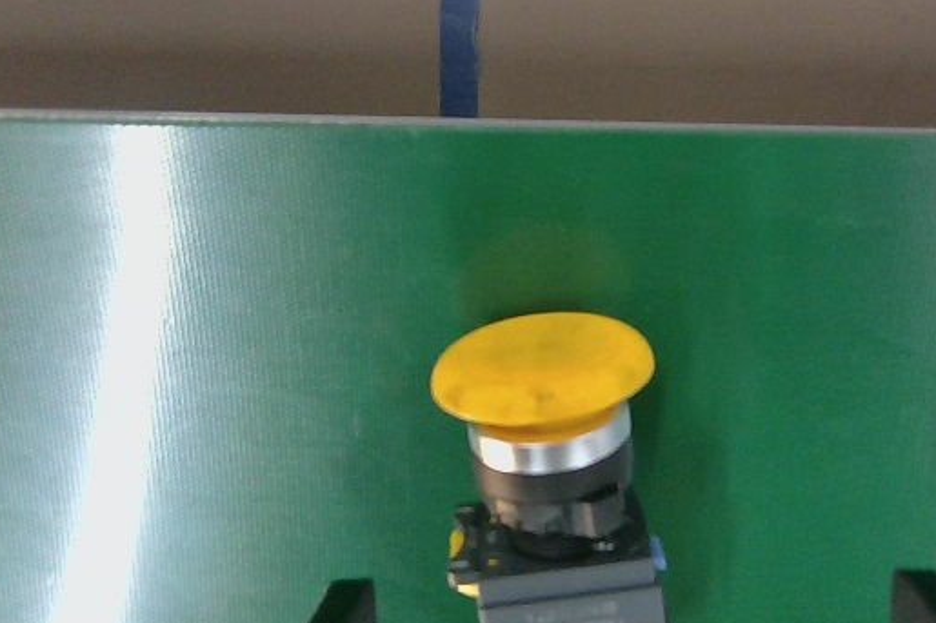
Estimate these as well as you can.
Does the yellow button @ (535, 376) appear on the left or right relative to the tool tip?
left
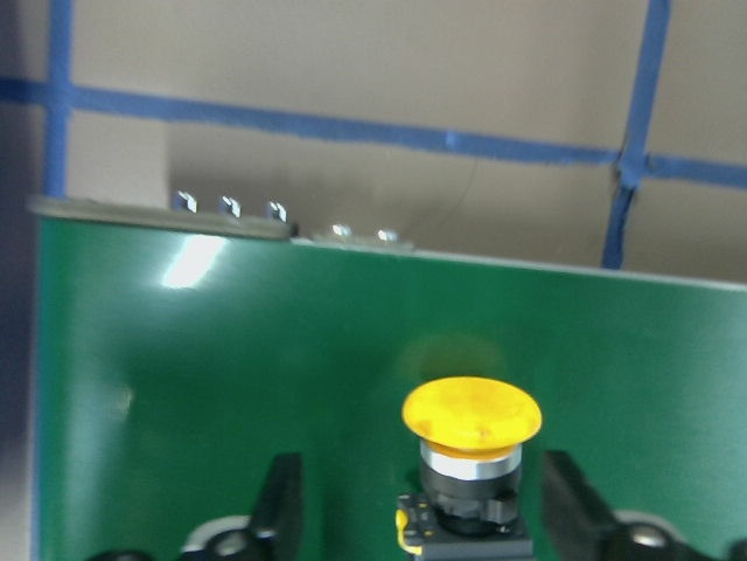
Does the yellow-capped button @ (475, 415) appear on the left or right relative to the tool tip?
right
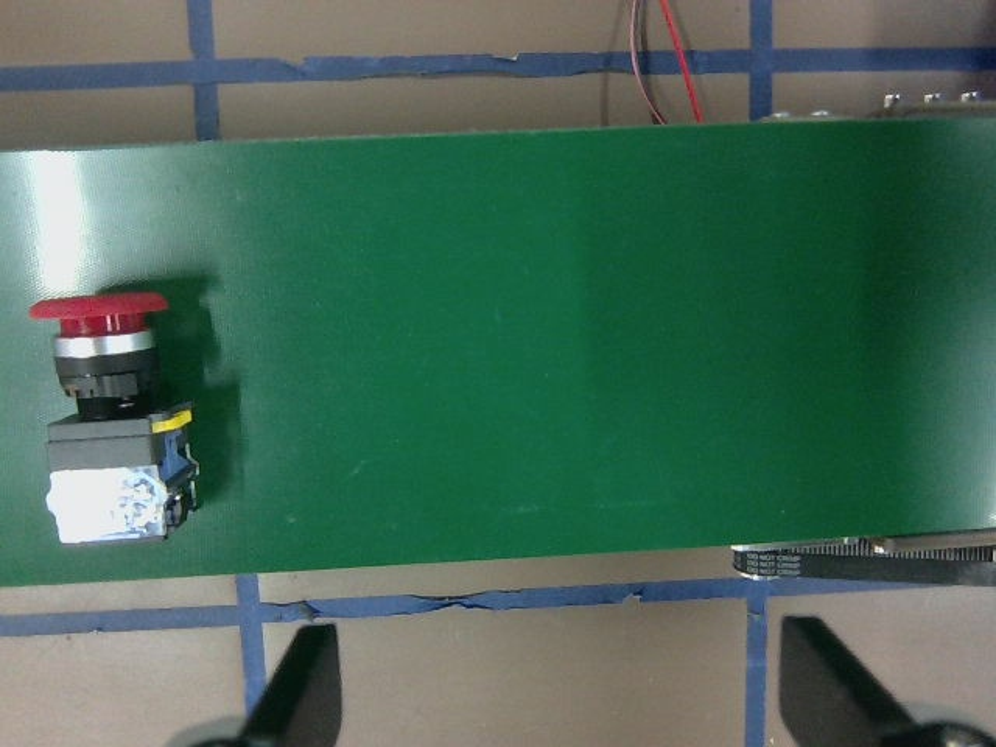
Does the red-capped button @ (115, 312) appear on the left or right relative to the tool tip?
left
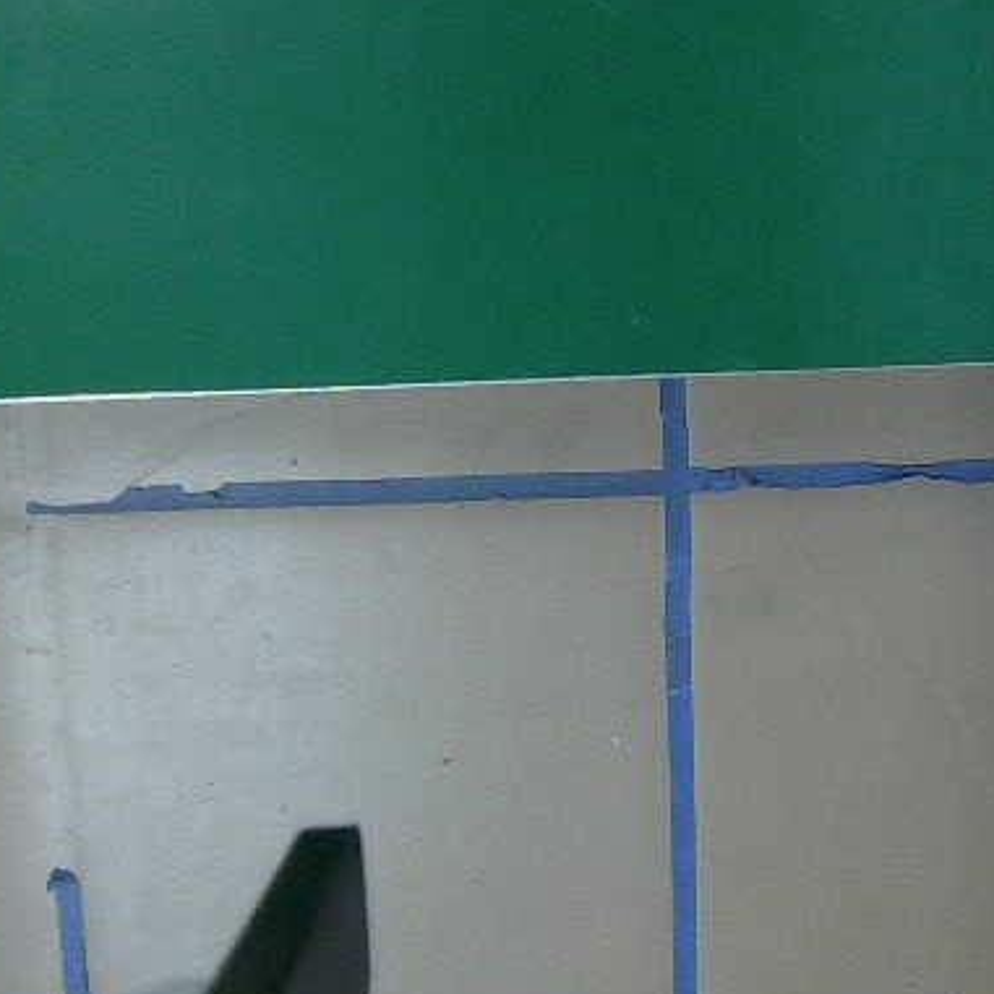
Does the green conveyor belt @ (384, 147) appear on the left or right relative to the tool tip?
left
